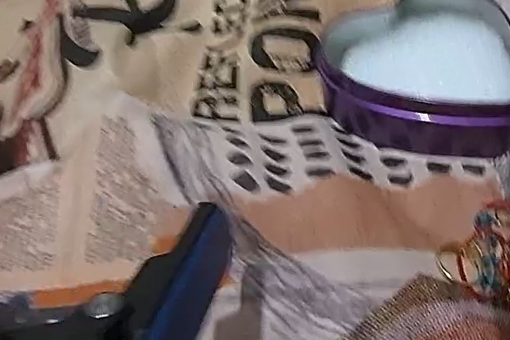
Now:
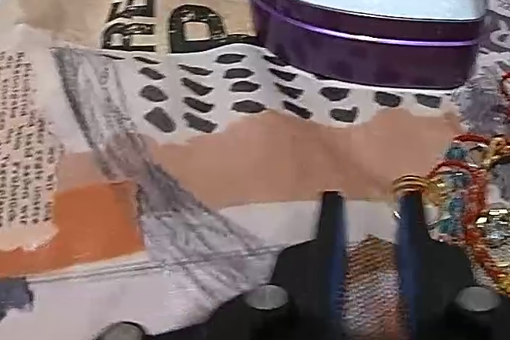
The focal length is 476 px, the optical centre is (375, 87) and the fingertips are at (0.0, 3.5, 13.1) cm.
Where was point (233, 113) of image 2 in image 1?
[307, 177]
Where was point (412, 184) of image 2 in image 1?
[455, 240]
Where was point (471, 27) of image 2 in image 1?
out of view
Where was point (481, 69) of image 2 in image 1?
out of view
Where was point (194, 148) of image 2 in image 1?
[275, 206]
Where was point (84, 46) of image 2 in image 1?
[177, 115]
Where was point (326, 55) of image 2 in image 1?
[387, 128]
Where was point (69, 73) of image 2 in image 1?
[167, 139]
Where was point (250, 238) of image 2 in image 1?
[318, 277]
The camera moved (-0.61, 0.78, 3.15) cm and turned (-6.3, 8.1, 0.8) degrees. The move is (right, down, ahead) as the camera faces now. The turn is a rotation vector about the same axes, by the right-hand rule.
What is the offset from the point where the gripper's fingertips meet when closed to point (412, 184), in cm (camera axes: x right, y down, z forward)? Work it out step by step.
In image 1: (455, 240)
Lens distortion: too large to triangulate
Estimated depth ≈ 15.6 cm
Right of the camera = (x - centre x) * depth / focal length = (412 - 375) * 15.6 / 476 = 1.2 cm
Down from the camera = (y - centre y) * depth / focal length = (184 - 87) * 15.6 / 476 = 3.2 cm
Offset = (right, down, depth) - fingertips = (1.2, 3.2, 15.6) - (0.0, 3.5, 13.1) = (1.2, -0.3, 2.5) cm
Would the fingertips close on that exact spot? no
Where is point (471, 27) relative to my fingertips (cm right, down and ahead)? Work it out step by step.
In image 1: out of view, so can't triangulate
Estimated depth ≈ 16.9 cm
Right of the camera = (x - centre x) * depth / focal length = (471 - 375) * 16.9 / 476 = 3.4 cm
Down from the camera = (y - centre y) * depth / focal length = (27 - 87) * 16.9 / 476 = -2.1 cm
Offset = (right, down, depth) - fingertips = (3.4, -2.1, 16.9) - (0.0, 3.5, 13.1) = (3.4, -5.6, 3.8) cm
Would the fingertips close on that exact spot? no
